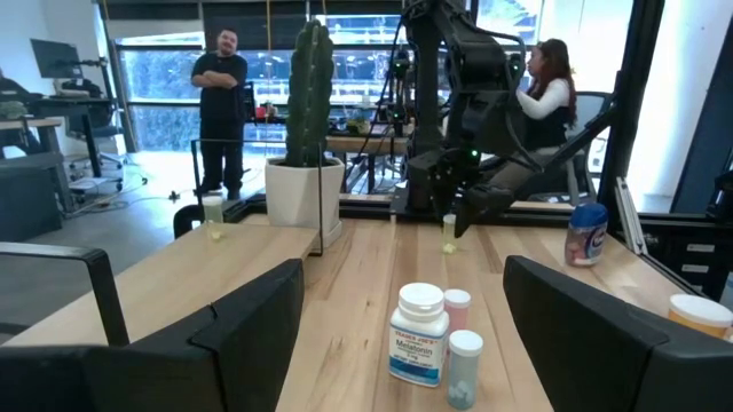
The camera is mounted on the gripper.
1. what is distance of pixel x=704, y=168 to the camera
I'd say 123.0 inches.
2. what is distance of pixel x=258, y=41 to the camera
I'd say 173.5 inches.
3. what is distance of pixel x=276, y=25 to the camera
I'd say 172.7 inches.
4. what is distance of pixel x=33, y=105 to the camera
I'd say 128.2 inches.
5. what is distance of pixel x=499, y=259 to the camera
I'd say 23.3 inches.
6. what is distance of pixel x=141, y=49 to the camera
I'd say 170.8 inches.
